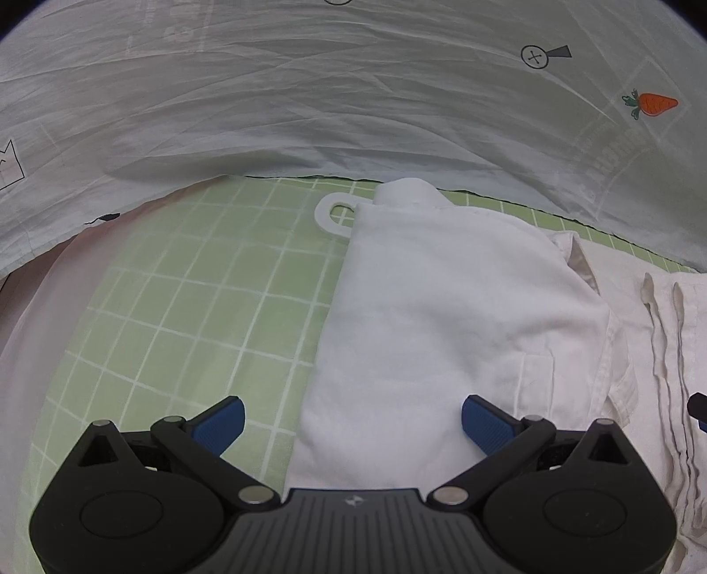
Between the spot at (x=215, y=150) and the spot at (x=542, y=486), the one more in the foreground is the spot at (x=542, y=486).
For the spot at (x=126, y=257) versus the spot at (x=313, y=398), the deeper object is the spot at (x=126, y=257).
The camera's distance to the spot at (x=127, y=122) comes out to 229 millimeters.
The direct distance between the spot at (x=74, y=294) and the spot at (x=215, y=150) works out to 204 millimeters.
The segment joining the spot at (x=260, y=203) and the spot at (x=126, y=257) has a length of 144 millimeters.
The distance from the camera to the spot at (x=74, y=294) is 237 millimeters.
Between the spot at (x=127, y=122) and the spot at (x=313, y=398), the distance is 320 millimeters.
